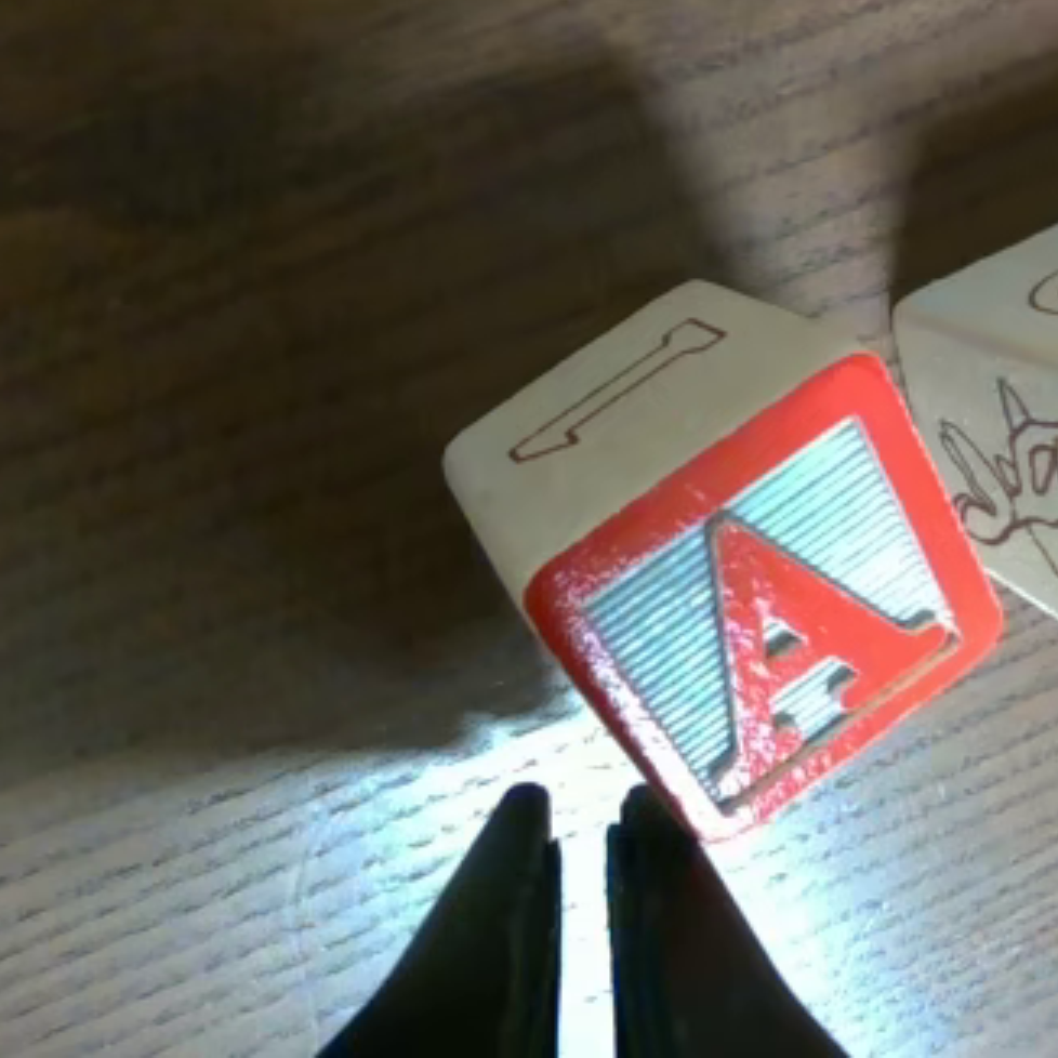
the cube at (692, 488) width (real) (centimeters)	2.9
